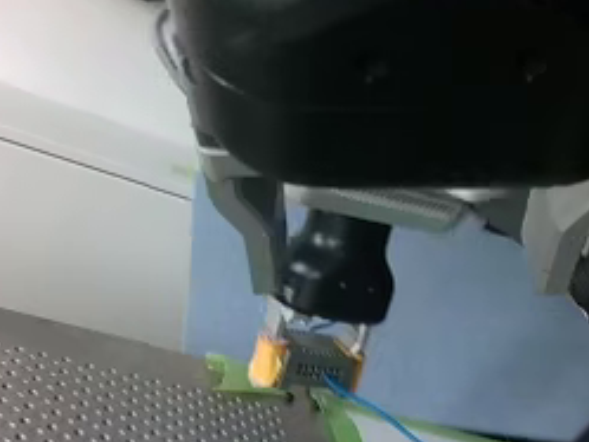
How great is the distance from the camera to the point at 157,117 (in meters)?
1.418

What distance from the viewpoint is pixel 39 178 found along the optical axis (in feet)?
3.667

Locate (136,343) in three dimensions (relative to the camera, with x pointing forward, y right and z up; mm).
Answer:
(735, -158, -124)

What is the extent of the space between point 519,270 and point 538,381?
283 millimetres

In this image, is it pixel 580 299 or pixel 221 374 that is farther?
pixel 580 299

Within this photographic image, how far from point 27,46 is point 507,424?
105.6cm

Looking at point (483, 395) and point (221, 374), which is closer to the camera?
point (221, 374)

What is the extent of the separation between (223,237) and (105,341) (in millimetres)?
322

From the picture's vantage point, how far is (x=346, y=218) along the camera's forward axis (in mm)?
395

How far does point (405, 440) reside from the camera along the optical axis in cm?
76.7

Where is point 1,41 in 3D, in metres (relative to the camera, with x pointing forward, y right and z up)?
(1.335, -0.516, 0.317)

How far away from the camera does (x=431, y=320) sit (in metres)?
1.005

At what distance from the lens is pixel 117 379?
66.4 cm

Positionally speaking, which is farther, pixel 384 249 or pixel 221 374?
pixel 221 374

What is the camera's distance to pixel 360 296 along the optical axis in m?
0.395

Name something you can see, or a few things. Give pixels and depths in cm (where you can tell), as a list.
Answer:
- perforated table (24, 405): 58.3 cm
- blue cable (403, 431)
- dark connector (320, 372): 41.2 cm

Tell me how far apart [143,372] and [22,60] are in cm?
86.5

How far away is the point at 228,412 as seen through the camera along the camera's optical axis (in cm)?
67.8
